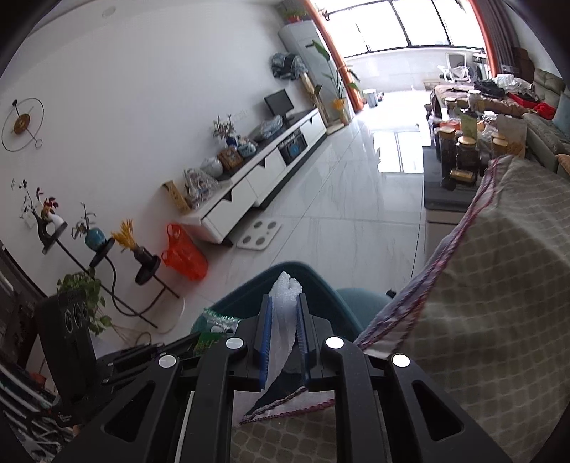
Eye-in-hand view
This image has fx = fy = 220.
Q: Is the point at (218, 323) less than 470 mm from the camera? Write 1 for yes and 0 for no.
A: 1
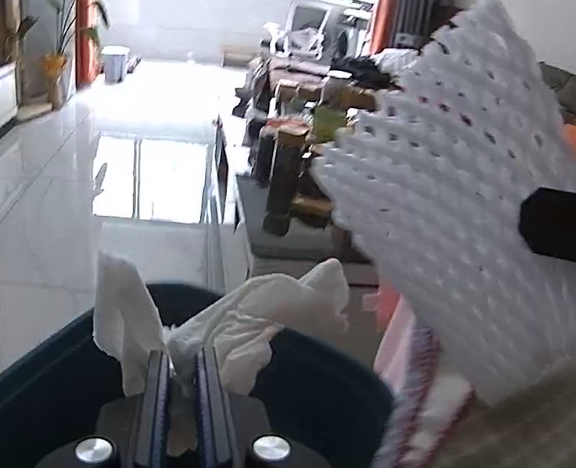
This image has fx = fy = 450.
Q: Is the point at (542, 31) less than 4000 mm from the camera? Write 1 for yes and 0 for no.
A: 1
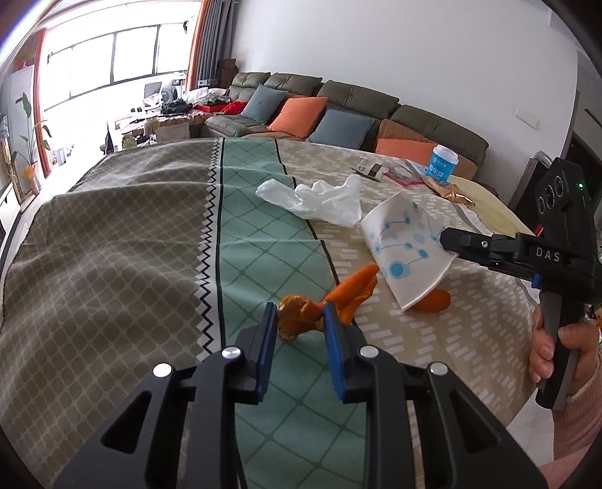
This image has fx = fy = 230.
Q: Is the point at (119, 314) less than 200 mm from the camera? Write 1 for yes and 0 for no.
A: 1
